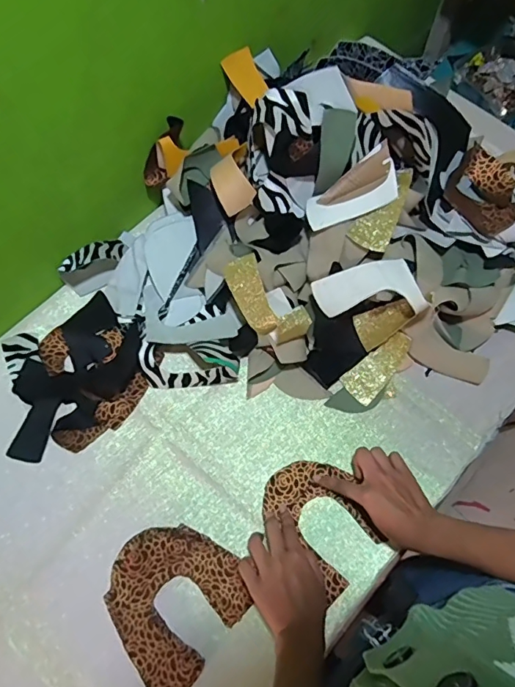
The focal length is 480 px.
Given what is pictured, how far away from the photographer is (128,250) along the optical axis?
70.8cm

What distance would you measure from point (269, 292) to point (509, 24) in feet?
3.226

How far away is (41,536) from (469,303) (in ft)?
2.072

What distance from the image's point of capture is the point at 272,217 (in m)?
0.656

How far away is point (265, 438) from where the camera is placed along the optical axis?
0.646m

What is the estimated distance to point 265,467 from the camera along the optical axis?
0.634 metres

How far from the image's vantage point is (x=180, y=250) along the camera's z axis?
0.708 metres

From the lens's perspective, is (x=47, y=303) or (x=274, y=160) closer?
(x=274, y=160)

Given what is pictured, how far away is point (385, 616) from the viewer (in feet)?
1.402

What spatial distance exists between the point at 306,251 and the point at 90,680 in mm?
580

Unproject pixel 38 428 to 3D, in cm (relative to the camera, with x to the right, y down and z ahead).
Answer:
(-29.5, 11.5, 65.1)

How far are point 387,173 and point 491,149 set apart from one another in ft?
1.065

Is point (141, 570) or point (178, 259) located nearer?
point (141, 570)

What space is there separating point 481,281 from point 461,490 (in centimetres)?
86.8

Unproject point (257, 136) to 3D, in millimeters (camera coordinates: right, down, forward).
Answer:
(0, -282, 647)

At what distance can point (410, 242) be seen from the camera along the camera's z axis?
24.13 inches

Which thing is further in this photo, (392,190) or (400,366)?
(400,366)

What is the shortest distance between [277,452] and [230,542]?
4.99 inches

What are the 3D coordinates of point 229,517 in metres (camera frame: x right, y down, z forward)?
(-0.035, 0.224, 0.610)

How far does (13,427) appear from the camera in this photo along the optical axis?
0.652m

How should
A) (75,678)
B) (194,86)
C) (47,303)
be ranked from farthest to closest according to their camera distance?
(47,303) → (194,86) → (75,678)

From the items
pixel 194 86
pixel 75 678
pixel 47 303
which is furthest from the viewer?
pixel 47 303

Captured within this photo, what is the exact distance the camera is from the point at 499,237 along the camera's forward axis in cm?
64.5
